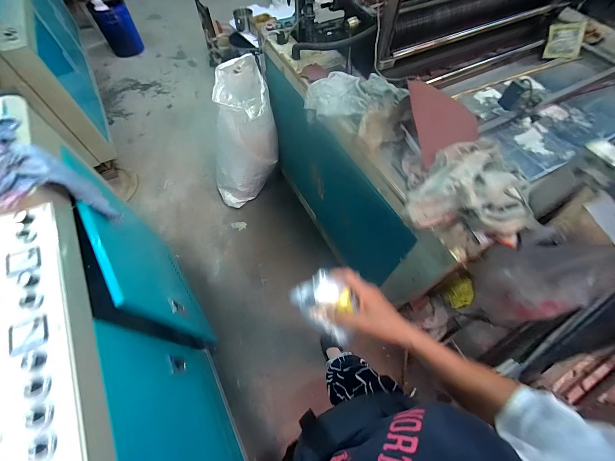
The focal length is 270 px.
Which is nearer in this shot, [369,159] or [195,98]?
[369,159]

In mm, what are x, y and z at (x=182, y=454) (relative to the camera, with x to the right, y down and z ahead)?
(-307, 551, 664)

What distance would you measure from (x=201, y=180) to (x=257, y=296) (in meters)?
0.91

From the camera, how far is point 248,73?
123.5cm

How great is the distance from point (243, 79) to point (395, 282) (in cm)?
109.7

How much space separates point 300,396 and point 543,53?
1797 mm

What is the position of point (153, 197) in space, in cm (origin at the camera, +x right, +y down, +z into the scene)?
(-99.9, -21.3, 175.0)

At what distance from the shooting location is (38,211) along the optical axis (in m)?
0.55

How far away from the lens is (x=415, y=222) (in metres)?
0.61

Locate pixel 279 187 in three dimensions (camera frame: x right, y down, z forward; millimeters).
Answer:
(-179, -276, 1723)

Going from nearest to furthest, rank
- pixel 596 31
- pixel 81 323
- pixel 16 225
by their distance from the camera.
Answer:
pixel 81 323
pixel 16 225
pixel 596 31

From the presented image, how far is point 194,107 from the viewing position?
2.12m

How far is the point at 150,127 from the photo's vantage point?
204.8cm

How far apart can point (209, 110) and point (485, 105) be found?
1860 millimetres

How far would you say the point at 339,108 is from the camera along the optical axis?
0.81 metres

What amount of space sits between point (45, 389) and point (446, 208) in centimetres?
77.3

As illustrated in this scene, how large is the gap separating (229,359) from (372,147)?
115.4 cm

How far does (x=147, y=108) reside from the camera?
2.14 meters

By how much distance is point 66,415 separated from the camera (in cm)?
39.0

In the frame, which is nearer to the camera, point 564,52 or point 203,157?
point 564,52

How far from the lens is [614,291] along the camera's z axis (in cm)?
51.8

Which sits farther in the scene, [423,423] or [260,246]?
[260,246]

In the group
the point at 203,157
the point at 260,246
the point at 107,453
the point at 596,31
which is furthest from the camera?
the point at 203,157
